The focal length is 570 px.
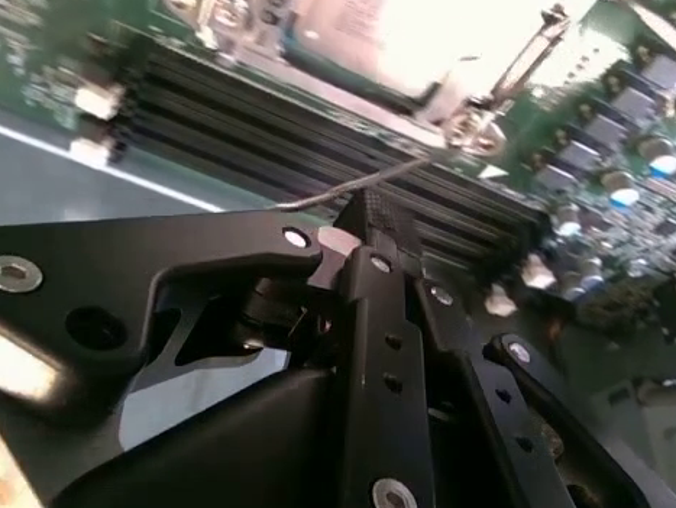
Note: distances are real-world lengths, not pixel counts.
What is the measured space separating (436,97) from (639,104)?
0.05 metres

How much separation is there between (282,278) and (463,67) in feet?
0.25

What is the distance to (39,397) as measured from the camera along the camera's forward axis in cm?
6.5

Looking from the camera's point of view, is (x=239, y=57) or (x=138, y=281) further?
(x=239, y=57)

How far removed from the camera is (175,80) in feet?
0.53

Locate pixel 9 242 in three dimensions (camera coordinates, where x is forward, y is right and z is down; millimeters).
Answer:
(74, -42, -2)

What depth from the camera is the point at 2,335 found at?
0.208 ft

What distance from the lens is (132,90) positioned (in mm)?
155

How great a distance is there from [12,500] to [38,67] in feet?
0.46

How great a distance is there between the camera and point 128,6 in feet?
0.49

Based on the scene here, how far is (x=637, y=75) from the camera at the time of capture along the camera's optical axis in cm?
14.7

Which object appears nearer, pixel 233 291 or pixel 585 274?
pixel 233 291

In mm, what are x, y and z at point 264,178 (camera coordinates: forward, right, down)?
(190, -24, -25)

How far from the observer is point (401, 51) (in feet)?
0.47

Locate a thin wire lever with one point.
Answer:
[340,191]

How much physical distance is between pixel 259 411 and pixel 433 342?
42mm

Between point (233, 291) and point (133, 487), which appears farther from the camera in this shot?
point (233, 291)

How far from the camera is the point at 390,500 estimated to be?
63 mm
